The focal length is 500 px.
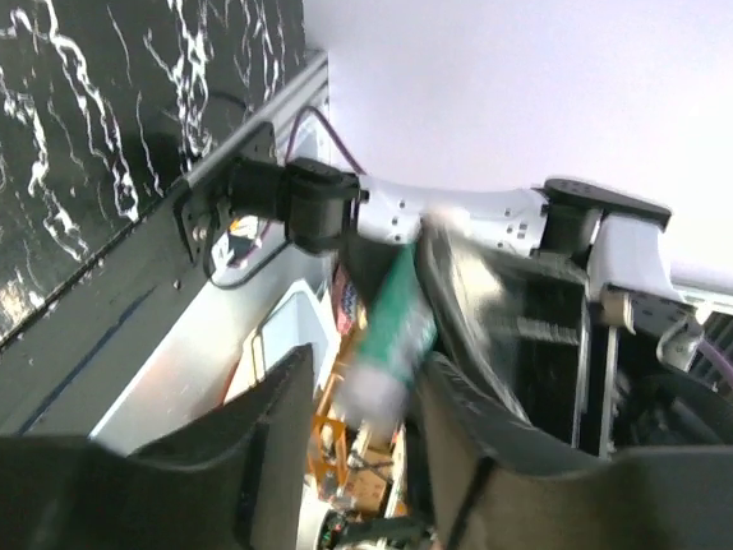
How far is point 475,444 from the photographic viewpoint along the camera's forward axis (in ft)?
0.237

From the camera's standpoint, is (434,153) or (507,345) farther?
(434,153)

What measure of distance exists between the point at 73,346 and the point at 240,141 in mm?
281

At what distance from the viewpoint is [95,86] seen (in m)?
0.344

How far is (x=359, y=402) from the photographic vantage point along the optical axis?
131 mm

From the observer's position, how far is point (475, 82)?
70.3 cm

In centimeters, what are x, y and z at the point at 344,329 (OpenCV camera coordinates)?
(-4.8, 11.9, 107.6)

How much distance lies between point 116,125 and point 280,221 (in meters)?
0.187

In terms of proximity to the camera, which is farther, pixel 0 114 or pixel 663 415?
pixel 0 114

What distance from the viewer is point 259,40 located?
547 mm

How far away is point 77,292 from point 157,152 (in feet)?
0.442

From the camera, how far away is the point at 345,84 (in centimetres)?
76.6

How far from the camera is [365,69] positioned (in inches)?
29.19

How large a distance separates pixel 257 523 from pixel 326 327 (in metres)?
0.781

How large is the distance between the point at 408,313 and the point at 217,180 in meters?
0.410

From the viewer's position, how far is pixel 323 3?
27.36 inches

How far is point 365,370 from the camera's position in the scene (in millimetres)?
135

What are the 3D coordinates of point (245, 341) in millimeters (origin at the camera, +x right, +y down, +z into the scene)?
(-160, 88, 661)

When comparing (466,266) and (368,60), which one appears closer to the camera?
(466,266)

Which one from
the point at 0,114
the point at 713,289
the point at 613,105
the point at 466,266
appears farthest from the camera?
the point at 713,289

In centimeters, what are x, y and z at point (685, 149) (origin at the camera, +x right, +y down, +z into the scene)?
(43.7, -17.2, 67.2)

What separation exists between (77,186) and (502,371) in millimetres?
319

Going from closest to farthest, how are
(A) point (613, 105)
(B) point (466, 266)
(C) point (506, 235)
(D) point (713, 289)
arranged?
(B) point (466, 266) → (C) point (506, 235) → (A) point (613, 105) → (D) point (713, 289)
